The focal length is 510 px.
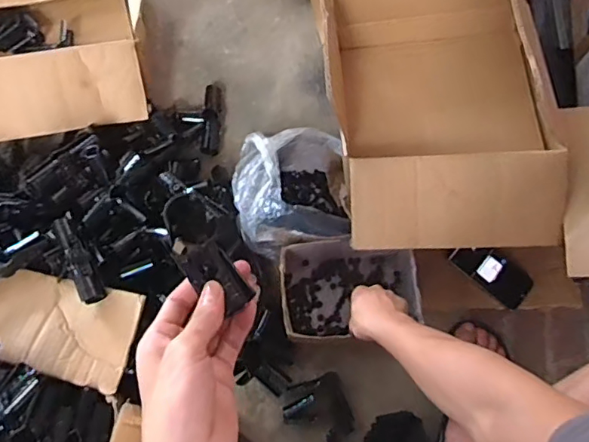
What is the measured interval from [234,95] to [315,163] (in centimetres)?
21.9

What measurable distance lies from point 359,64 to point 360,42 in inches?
1.40

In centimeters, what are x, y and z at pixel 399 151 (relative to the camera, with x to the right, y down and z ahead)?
(17.8, -11.7, 87.5)

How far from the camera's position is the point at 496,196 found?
723 mm

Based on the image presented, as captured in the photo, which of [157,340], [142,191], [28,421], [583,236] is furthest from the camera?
[142,191]

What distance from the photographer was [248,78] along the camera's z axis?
99.6cm

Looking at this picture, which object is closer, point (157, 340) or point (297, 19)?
point (157, 340)

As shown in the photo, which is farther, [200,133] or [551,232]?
[200,133]

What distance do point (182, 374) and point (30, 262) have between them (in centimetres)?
53.8

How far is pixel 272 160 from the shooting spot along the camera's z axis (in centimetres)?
80.0

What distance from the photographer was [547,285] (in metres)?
0.876

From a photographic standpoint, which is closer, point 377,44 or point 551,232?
point 551,232

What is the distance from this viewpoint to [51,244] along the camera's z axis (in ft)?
2.504

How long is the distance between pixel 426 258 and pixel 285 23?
559 mm

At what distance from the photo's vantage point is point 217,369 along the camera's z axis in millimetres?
393

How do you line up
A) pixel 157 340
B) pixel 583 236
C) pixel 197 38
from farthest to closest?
pixel 197 38 > pixel 583 236 > pixel 157 340

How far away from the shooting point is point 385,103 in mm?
866

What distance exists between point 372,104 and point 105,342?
55.8 cm

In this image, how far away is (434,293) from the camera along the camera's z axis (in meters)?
0.871

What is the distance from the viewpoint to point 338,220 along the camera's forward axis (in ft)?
2.584

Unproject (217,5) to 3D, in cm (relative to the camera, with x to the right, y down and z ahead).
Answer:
(-15.7, -44.0, 105.3)

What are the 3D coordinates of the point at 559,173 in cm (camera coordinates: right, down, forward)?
(37.3, -6.6, 72.4)

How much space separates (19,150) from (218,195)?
0.371 metres
